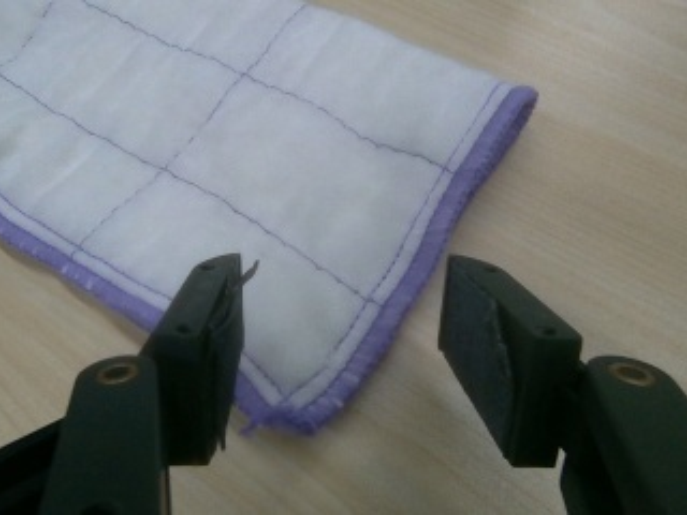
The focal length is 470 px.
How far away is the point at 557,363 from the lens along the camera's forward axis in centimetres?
7.1

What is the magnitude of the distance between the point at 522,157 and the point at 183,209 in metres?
0.11

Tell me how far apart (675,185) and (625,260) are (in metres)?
0.03

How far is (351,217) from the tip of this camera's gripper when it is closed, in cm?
3.8

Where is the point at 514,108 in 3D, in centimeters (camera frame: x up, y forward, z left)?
(4.5, 14.4, -5.1)

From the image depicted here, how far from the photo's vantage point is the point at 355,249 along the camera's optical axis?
5.52 inches

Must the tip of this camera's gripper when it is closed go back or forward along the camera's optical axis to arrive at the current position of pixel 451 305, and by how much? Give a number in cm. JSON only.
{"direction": "back", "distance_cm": 1.7}

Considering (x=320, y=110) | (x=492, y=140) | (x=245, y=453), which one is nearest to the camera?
(x=245, y=453)

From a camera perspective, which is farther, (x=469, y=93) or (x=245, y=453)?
(x=469, y=93)

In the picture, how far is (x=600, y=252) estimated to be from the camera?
5.55 inches

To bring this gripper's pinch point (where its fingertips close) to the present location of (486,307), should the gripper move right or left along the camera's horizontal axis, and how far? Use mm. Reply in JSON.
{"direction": "right", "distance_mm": 26}

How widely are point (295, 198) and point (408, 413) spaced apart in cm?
7.3

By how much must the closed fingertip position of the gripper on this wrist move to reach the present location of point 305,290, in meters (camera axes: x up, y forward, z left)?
(-0.003, 0.023, 0.009)

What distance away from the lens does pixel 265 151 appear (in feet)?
0.52

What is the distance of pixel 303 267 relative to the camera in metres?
0.14

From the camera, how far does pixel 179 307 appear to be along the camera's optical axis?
74 millimetres

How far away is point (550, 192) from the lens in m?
0.15

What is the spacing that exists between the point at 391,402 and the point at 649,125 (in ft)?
0.41

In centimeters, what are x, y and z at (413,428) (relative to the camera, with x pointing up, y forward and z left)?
(-4.4, 12.1, -1.7)

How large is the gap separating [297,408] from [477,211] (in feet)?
0.26

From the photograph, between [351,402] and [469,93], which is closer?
[351,402]

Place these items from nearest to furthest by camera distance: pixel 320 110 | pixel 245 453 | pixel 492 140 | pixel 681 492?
pixel 681 492
pixel 245 453
pixel 492 140
pixel 320 110

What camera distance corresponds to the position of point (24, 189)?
5.96 inches

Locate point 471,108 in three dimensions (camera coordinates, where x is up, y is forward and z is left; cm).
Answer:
(4.6, 14.8, -3.9)

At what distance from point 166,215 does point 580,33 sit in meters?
0.16

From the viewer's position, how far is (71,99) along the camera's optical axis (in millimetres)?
170

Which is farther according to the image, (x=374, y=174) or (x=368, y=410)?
(x=374, y=174)
